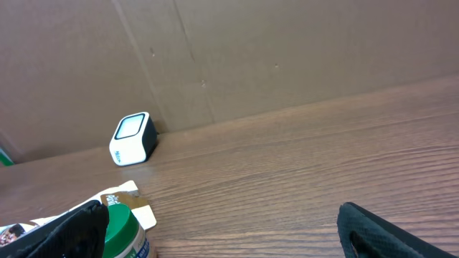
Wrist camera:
How far the fingers are from the green-lidded jar? Roughly is fine.
Answer: 21cm.
